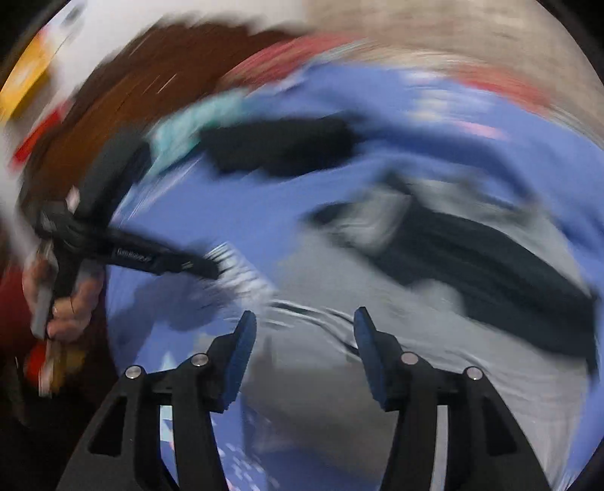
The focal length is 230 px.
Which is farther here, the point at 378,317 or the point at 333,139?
the point at 333,139

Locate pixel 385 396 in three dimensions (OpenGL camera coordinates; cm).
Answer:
(2.7, -4.6, -6.2)

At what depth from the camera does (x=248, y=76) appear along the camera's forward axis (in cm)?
65.9

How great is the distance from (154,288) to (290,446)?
0.270 m

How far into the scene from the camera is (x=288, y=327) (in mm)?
217

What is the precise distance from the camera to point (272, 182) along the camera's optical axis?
0.382 m

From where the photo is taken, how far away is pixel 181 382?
64 mm

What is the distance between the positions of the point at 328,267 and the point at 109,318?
1.118ft

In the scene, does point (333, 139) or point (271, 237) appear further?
point (333, 139)

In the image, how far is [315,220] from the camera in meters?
0.302

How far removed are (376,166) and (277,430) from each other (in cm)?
39.6

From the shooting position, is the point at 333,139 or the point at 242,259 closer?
the point at 242,259

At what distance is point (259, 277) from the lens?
0.261 metres

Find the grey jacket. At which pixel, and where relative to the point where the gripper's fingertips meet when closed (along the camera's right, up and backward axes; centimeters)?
(434, 337), offset (11.8, -3.6, -4.7)

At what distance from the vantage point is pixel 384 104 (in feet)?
1.321

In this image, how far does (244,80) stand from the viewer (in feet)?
2.213

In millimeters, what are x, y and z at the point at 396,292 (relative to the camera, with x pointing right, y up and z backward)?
(92, -35, -213)

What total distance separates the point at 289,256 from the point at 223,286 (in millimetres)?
87

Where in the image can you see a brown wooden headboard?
(151,76)
